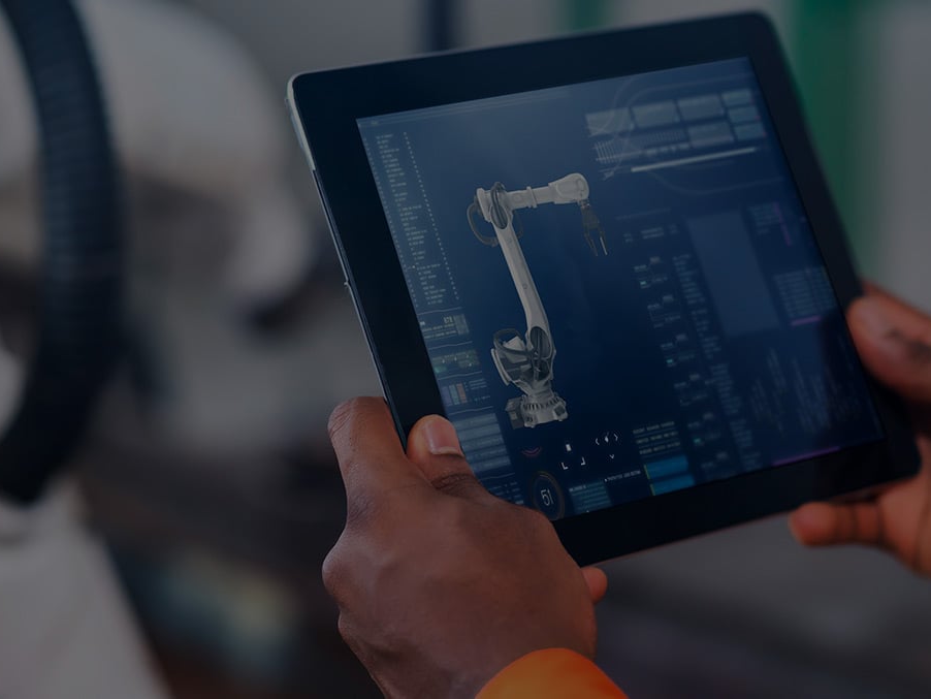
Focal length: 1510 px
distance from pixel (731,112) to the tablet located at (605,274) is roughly 4.2in
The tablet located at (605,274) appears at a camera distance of 21.9in.
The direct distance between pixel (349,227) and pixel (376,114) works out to 1.8in.
